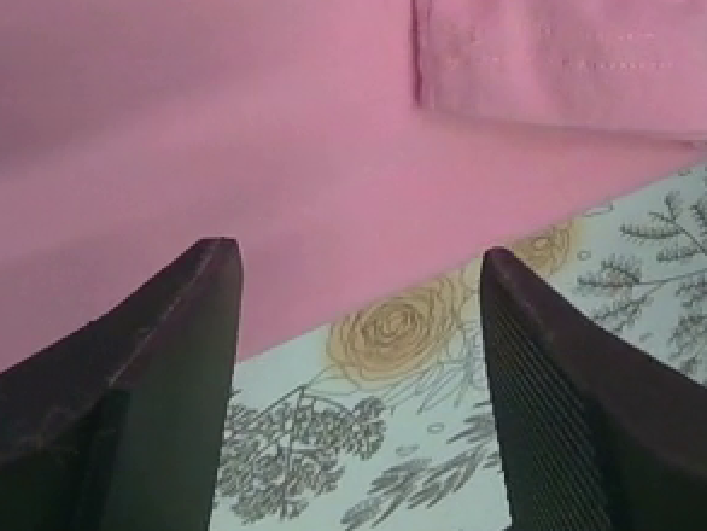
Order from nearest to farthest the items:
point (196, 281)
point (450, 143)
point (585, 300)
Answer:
point (196, 281) → point (450, 143) → point (585, 300)

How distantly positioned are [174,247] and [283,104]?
38 millimetres

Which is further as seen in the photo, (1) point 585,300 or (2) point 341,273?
(1) point 585,300

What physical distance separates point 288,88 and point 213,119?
0.66 inches

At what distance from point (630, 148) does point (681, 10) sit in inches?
1.76

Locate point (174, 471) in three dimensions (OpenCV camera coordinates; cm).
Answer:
(-2.0, 2.3, 11.0)

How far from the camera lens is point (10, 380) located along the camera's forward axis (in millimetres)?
91

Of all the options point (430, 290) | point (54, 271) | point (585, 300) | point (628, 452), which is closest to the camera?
point (628, 452)

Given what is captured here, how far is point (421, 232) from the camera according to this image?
0.741 ft

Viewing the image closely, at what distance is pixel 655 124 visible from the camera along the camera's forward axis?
0.20m

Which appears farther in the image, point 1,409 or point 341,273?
point 341,273

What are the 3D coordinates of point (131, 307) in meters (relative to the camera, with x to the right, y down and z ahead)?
(-0.026, 0.005, 0.113)

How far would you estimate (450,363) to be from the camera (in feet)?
0.88

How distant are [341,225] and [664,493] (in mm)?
158

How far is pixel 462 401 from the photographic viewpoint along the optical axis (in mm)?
280

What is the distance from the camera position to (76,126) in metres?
0.18

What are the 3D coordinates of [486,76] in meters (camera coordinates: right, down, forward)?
(0.029, -0.041, 0.202)

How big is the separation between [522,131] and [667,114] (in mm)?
35

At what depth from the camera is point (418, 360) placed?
0.862ft

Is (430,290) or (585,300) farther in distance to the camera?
(585,300)

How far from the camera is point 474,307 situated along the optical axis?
26.0cm

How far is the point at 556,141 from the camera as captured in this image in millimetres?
230

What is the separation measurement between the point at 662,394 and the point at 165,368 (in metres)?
0.05
